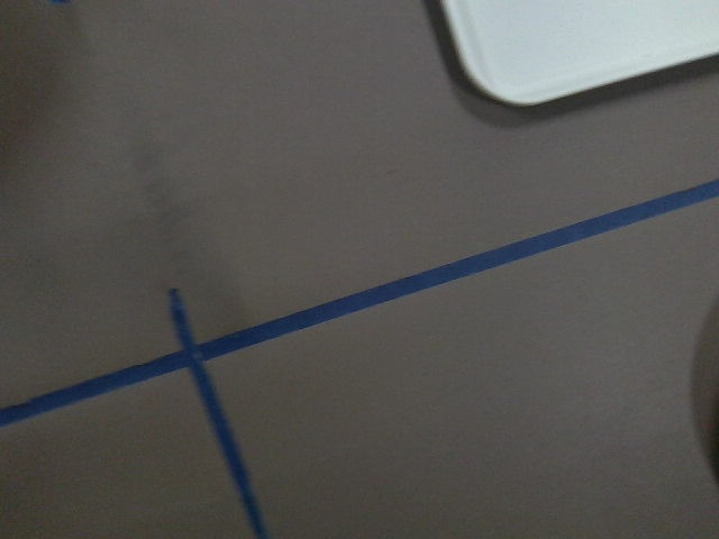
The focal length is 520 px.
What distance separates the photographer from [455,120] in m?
0.316

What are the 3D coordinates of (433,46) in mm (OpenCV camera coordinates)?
(44, -137, 316)

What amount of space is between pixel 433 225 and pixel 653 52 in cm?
17.2

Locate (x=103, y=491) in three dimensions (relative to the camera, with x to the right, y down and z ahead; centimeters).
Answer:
(-15.4, 13.2, 31.3)

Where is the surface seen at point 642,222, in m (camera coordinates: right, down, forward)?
(0.173, -0.030, 0.320)

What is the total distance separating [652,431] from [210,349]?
276mm

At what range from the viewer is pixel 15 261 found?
0.310m

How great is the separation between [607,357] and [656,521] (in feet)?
0.355

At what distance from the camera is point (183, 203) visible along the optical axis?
1.023 feet

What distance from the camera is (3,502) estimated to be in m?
0.313

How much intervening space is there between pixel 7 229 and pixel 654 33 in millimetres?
408

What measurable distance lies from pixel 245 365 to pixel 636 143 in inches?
10.79

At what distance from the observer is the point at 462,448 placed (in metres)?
0.320

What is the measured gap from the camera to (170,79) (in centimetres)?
30.9

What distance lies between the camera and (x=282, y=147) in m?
0.313

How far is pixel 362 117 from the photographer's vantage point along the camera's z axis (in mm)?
315

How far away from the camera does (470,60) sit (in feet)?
1.039

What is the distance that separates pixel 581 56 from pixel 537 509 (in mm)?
279
